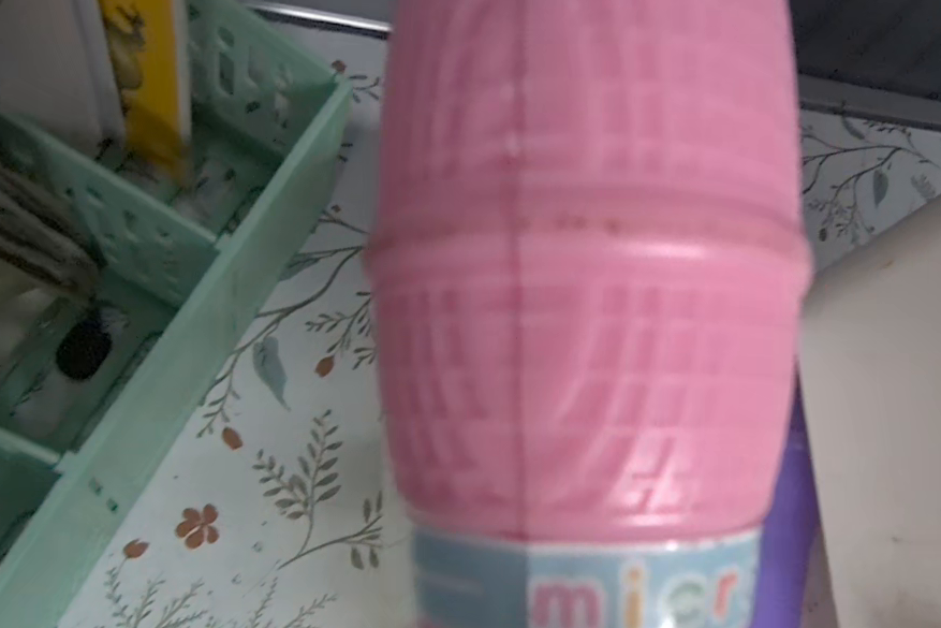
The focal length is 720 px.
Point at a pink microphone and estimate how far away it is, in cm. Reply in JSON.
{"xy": [586, 327], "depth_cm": 5.8}
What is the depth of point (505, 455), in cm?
6.1
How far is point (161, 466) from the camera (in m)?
0.298
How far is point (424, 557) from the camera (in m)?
0.068
